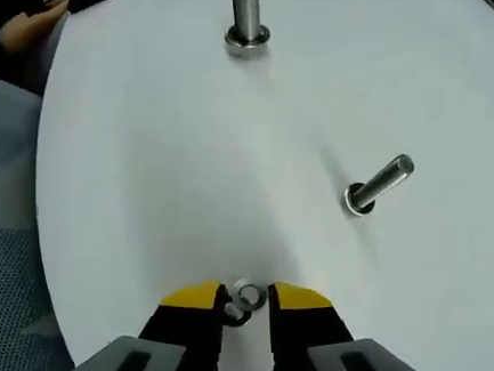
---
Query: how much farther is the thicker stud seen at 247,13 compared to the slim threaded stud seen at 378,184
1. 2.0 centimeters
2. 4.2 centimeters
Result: 2.
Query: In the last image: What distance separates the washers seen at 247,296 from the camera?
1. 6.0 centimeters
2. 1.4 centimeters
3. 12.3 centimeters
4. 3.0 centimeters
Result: 3.
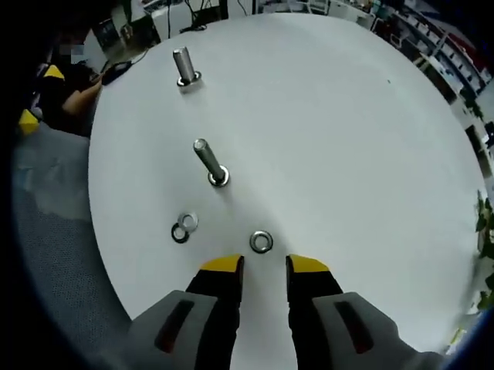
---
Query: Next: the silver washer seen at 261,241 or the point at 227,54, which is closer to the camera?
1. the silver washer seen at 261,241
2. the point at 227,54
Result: 1.
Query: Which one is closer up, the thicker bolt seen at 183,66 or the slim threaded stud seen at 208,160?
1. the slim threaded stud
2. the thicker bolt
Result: 1.
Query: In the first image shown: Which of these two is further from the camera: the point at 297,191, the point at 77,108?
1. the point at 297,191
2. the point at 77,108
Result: 2.
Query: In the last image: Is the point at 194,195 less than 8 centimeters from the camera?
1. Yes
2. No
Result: 2.
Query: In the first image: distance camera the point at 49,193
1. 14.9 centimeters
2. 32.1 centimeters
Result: 1.
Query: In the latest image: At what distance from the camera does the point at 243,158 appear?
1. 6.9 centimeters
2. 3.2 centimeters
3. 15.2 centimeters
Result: 3.
